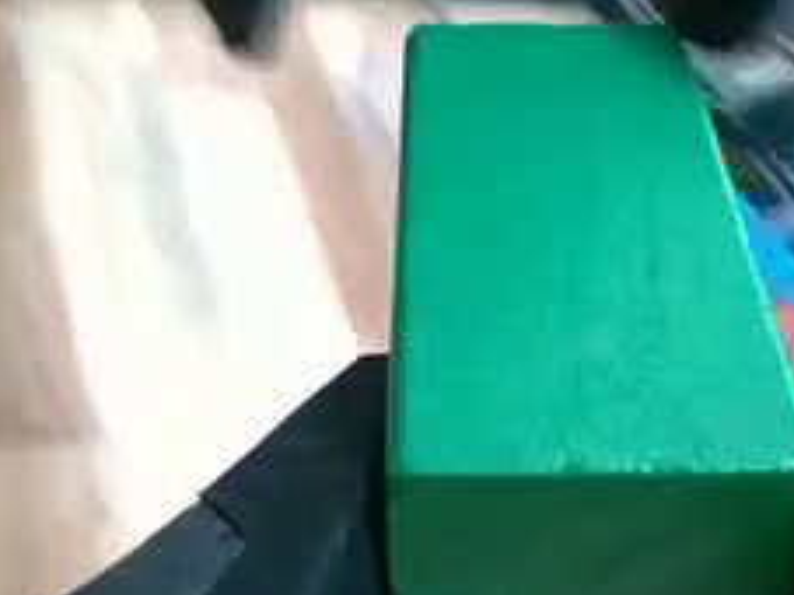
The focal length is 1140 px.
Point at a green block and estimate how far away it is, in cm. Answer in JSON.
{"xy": [606, 484], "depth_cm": 7.6}
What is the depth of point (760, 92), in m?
0.59
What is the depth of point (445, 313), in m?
0.09
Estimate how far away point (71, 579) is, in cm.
31.3
